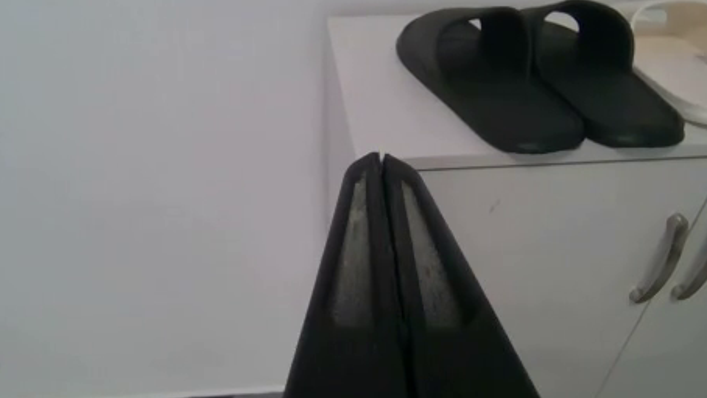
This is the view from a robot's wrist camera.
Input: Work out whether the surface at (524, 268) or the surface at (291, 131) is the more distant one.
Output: the surface at (291, 131)
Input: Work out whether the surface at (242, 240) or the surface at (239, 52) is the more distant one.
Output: the surface at (242, 240)
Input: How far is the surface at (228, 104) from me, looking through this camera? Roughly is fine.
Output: 61 cm
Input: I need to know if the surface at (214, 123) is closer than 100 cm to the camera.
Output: yep
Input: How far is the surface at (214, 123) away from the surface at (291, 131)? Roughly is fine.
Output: 10 cm
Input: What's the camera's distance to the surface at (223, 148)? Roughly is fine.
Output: 65 cm
